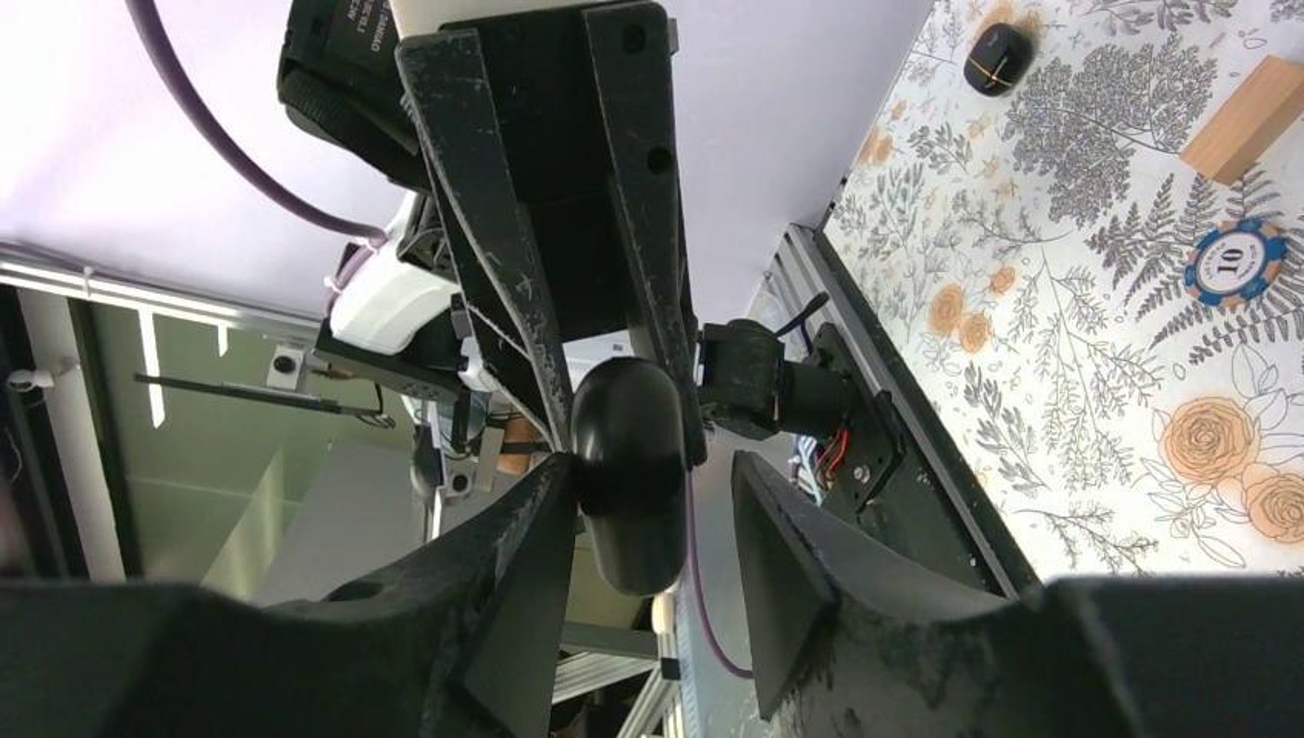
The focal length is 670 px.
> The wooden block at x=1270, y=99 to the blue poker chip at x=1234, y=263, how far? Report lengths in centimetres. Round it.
Roughly 7 centimetres.
